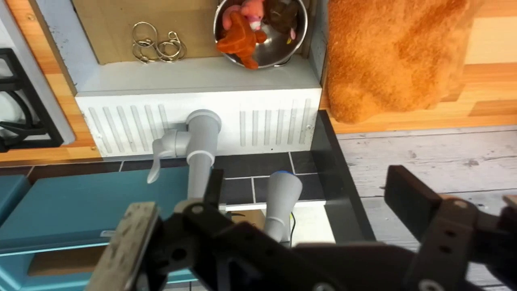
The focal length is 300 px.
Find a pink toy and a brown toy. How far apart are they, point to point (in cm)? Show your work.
Pink toy: at (250, 11), depth ≈ 37.9 cm
Brown toy: at (280, 11), depth ≈ 37.2 cm
Gap in the image plane ≈ 3.8 cm
Depth gap = 37.9 - 37.2 = 0.7 cm
Distance = √(gap in the image plane² + depth gap²) = √(3.8² + 0.7²) = 3.9 cm
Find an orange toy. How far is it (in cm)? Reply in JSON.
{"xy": [241, 39], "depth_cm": 36.8}
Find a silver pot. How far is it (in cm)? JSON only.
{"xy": [273, 53], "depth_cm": 42.2}
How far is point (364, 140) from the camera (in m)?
0.452
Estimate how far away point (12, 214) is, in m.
0.360
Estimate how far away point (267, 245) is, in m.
0.086
